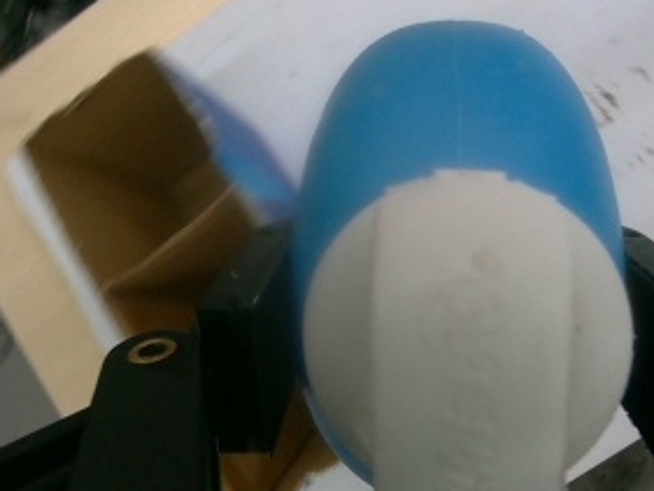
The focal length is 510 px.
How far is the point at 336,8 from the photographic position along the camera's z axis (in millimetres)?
436

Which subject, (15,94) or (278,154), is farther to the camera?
(15,94)

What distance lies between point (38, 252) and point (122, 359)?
50.3 cm

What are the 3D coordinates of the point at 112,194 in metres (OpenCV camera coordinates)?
(-0.149, -0.036, 0.378)

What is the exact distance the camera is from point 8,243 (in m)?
0.522

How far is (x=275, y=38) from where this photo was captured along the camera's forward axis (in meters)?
0.448

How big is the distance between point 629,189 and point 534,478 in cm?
39.4

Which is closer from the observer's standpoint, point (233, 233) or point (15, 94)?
point (233, 233)

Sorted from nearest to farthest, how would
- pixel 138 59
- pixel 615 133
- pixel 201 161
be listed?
pixel 138 59 < pixel 615 133 < pixel 201 161

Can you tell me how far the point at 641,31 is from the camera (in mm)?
375

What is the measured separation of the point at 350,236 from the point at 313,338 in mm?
15

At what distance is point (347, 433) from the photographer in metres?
0.067

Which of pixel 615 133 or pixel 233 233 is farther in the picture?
pixel 615 133

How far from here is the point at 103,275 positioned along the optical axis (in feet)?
1.037

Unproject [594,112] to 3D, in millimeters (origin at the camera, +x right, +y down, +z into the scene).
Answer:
(217, -108, 384)

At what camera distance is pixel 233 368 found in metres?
0.074

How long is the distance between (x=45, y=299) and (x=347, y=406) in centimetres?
52.0

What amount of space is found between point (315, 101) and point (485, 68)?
1.216 feet

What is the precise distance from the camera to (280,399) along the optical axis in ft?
0.271

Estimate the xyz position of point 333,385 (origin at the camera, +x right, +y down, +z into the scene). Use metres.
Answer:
(0.001, 0.018, 0.067)

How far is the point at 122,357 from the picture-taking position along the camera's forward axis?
7.4 cm

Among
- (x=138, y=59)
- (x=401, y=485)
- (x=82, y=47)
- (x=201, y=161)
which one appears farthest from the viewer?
(x=82, y=47)

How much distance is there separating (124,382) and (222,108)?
0.330 meters
